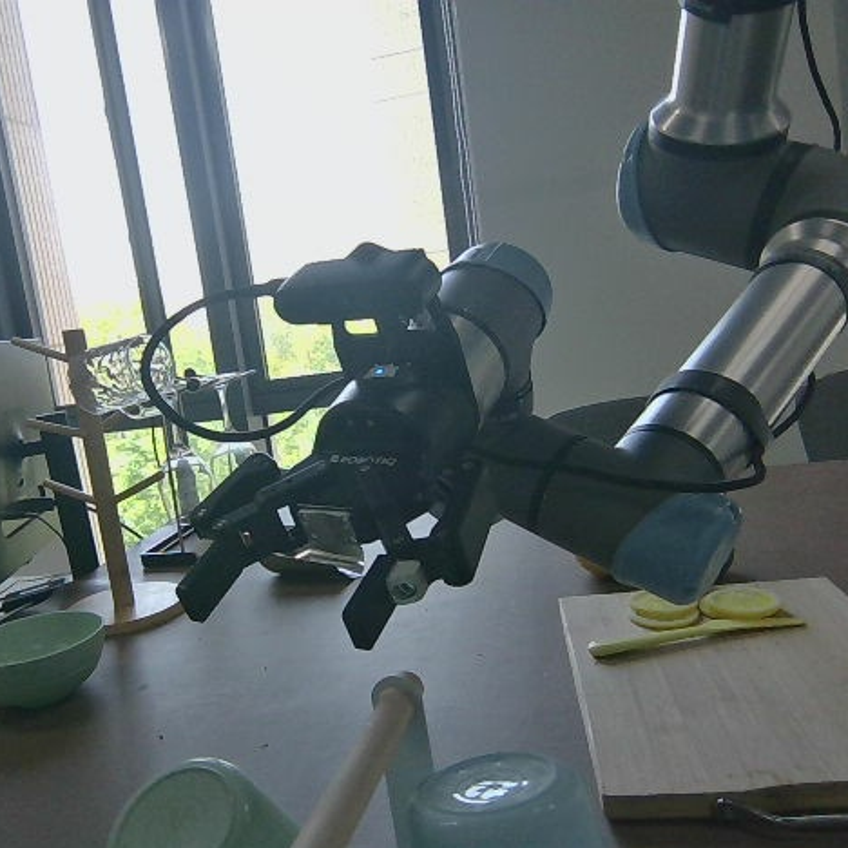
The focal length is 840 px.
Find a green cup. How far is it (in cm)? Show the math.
Location: (202, 816)
Endpoints: (120, 814), (283, 814)
Size in the image = 283 - 120 = 163 px
Actual size: about 5.5 cm
Depth = focal length * actual size / size in the image = 840 * 5.5 / 163 = 28.3 cm
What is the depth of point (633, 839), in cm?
47.1
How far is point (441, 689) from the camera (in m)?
0.687
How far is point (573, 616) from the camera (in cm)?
76.4
